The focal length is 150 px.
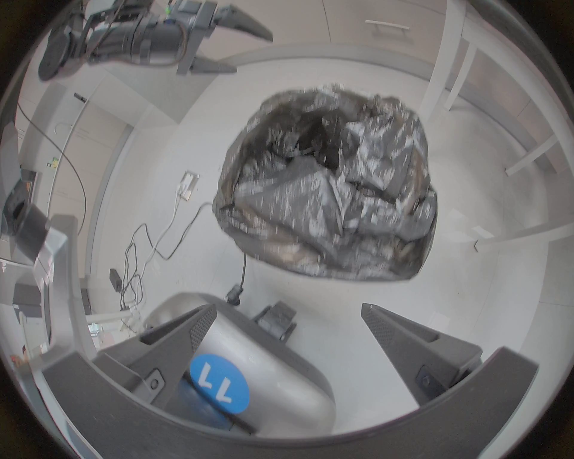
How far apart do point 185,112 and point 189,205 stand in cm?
70.6

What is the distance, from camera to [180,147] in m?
0.668

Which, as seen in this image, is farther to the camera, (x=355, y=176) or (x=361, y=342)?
(x=361, y=342)

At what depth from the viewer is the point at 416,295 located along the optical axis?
0.980 feet

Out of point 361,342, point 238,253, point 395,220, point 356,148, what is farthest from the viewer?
point 238,253

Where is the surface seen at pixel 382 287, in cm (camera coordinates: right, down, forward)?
(23.7, 14.1, 33.0)

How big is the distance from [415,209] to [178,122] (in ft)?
3.908

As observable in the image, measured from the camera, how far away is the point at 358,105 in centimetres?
16.4

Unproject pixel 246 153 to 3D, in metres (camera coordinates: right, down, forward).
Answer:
(-0.050, -0.096, 0.180)

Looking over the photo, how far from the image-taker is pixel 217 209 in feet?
0.581

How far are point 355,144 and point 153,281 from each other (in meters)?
0.925

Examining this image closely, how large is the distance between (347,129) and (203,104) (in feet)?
3.215

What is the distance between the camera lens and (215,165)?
1.796 feet

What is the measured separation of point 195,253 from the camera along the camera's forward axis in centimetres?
51.7

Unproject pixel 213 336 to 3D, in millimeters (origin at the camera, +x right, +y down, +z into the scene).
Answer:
(-104, 152, 182)

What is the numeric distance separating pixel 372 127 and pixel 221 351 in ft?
1.138

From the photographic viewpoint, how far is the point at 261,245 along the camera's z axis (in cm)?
15.5

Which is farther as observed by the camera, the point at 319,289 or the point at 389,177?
the point at 319,289

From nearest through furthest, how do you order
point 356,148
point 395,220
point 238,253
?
point 395,220 < point 356,148 < point 238,253

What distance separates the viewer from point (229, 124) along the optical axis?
56.8 cm

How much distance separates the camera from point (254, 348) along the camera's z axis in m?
0.176

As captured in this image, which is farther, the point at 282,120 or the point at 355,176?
the point at 282,120

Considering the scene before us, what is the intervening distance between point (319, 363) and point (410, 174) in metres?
0.482
